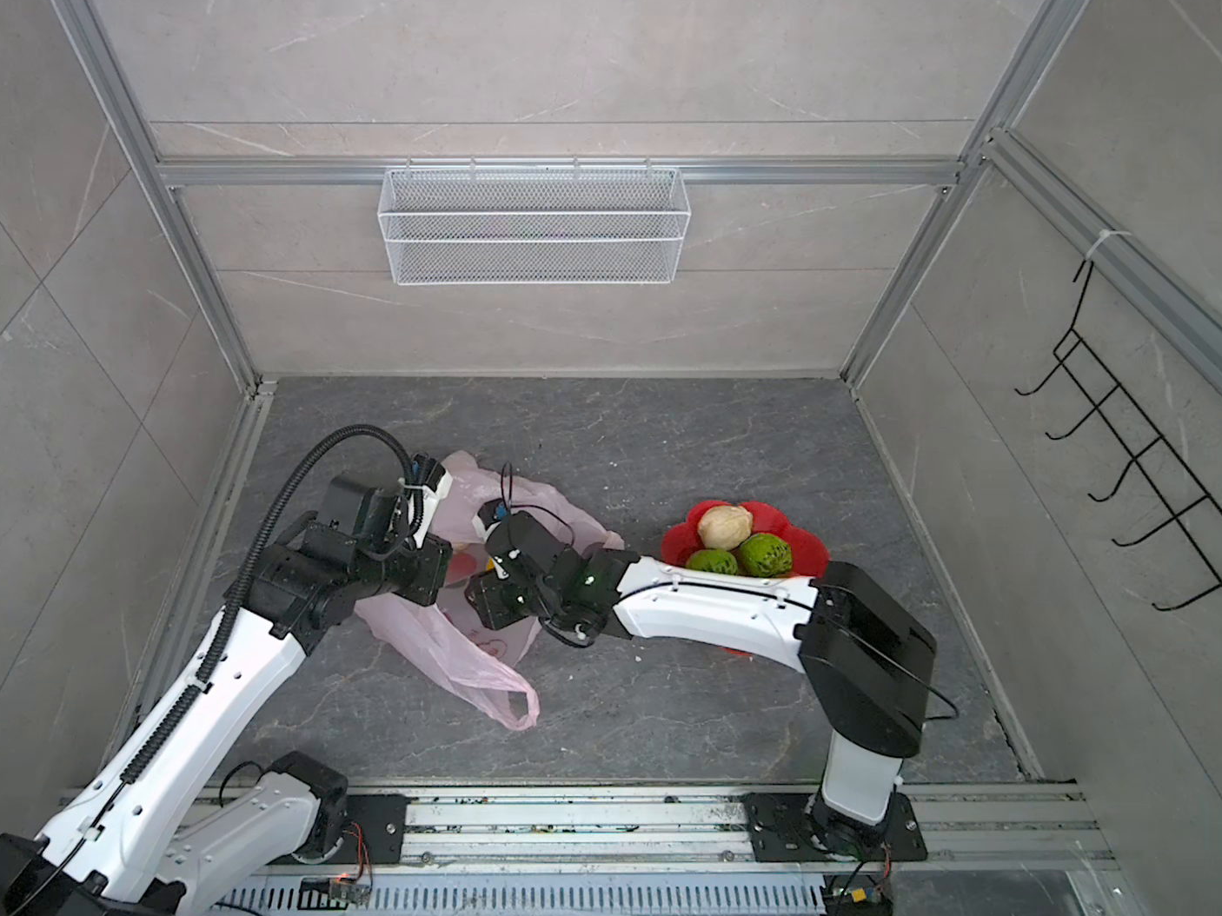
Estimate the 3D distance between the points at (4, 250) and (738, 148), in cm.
93.7
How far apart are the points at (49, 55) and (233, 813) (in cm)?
91.4
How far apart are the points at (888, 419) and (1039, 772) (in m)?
0.60
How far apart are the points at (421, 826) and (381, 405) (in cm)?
69.2
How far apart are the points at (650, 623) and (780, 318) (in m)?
0.78
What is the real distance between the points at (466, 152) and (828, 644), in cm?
79.0
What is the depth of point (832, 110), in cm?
89.5
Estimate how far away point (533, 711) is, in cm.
65.2
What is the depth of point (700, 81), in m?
0.86
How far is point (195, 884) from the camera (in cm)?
47.5
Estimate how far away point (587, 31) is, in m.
0.81
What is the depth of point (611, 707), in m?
0.85
